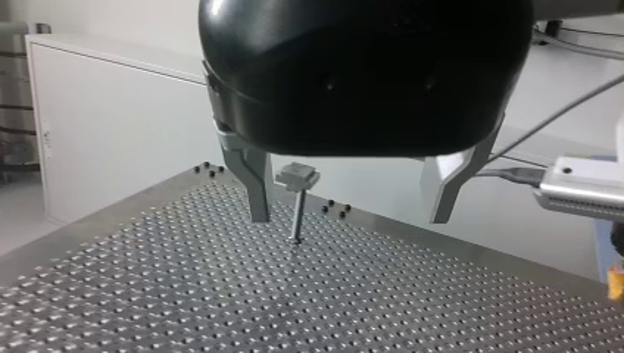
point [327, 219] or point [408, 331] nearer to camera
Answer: point [408, 331]
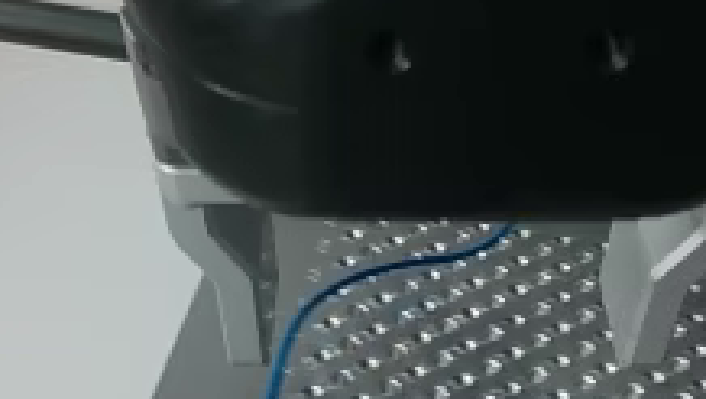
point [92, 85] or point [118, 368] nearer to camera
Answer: point [118, 368]
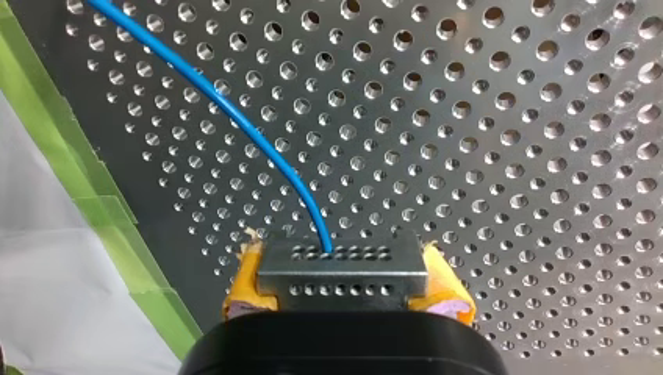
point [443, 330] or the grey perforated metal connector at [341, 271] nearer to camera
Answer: point [443, 330]
